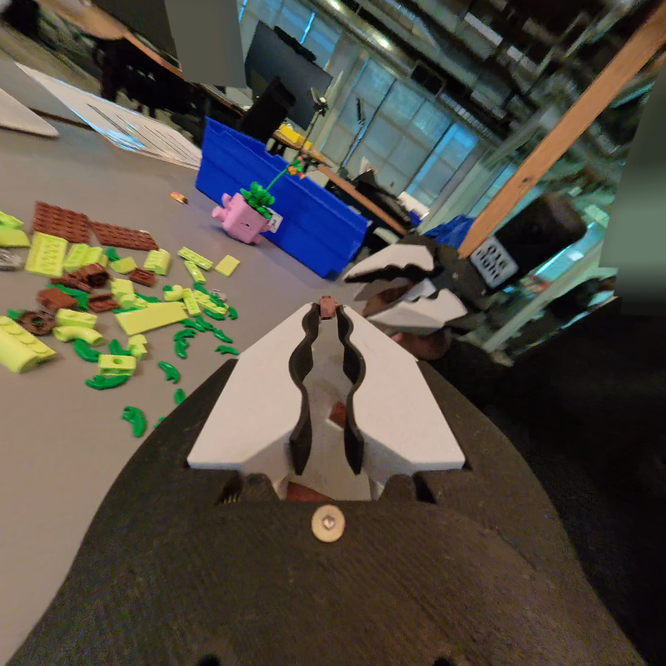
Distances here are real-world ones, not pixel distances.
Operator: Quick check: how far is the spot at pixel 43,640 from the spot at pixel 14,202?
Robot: 31.2 centimeters
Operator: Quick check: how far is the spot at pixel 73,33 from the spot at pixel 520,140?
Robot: 599.4 centimeters
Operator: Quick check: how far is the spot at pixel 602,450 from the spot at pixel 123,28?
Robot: 61.6 centimeters
